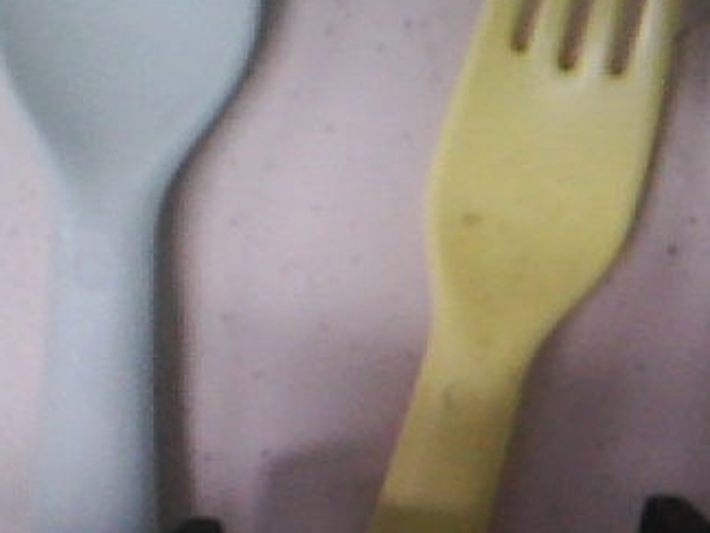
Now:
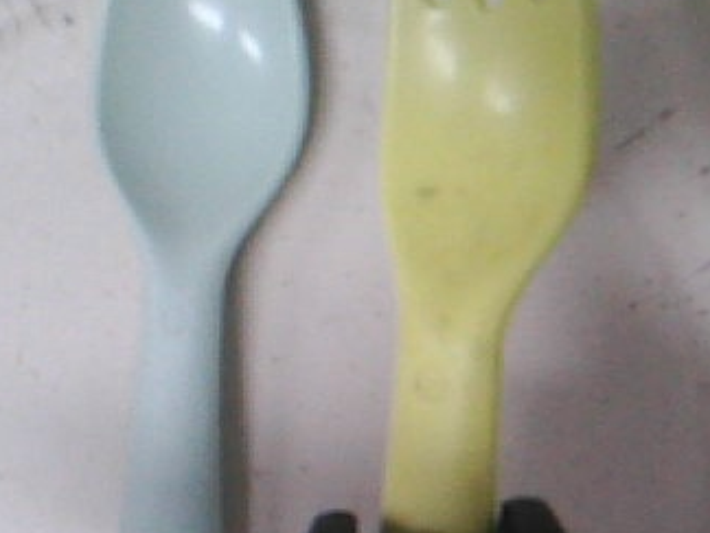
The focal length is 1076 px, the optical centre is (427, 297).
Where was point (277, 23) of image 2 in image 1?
out of view
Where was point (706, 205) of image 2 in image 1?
out of view
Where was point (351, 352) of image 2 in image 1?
[320, 309]
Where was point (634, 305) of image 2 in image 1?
[673, 251]
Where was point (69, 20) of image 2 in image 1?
out of view
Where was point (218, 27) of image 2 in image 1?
out of view
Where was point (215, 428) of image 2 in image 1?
[149, 406]
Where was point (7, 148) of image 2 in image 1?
out of view
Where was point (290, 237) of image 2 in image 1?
[242, 166]
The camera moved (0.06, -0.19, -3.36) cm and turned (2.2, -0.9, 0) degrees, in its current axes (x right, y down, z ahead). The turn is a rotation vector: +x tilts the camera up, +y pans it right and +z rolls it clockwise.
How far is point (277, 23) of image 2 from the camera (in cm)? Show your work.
Same point in image 1: out of view, so can't triangulate
Estimated depth ~ 16.0 cm
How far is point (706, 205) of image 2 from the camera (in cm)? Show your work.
Same point in image 1: out of view, so can't triangulate
Estimated depth ~ 16.3 cm
